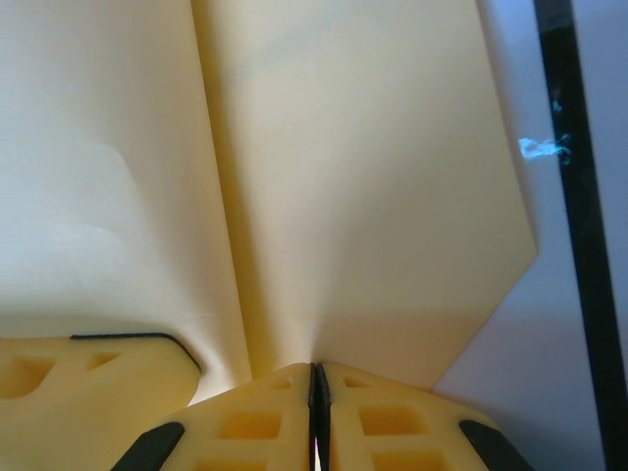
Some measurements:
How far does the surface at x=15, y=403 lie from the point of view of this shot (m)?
Around 0.067 metres.
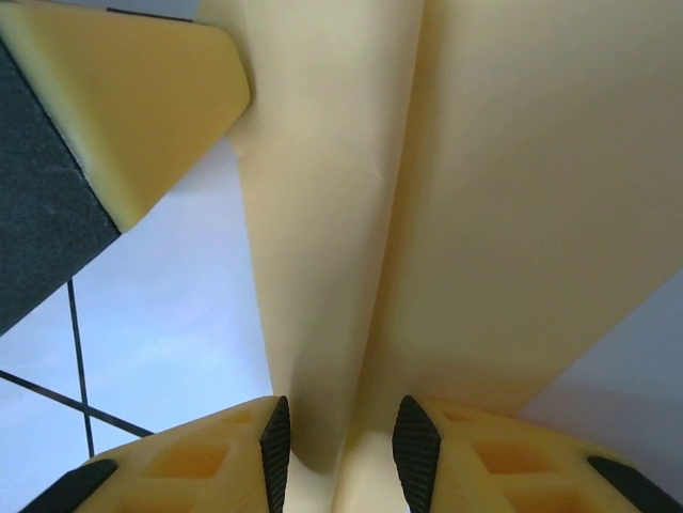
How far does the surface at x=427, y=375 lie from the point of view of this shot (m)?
Around 0.086 metres.
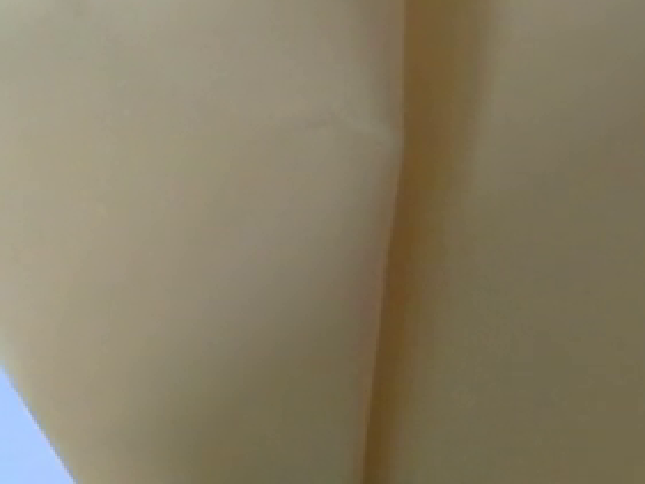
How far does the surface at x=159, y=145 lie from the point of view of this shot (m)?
Around 0.092 metres.
